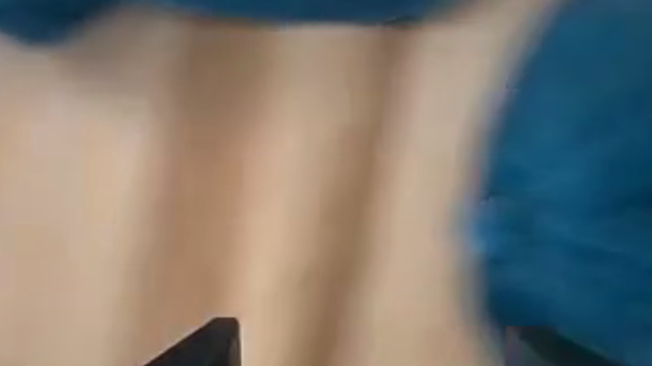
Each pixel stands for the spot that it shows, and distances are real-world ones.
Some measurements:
Work out how far point <227, 5> is from point <468, 242>.
~0.118 m
Report the depth value at point <379, 307>.
~0.222 m
Give me the depth of point <227, 5>.
~0.248 m
Could you work out the distance between point <43, 312> and point <492, 322>?
~0.155 m
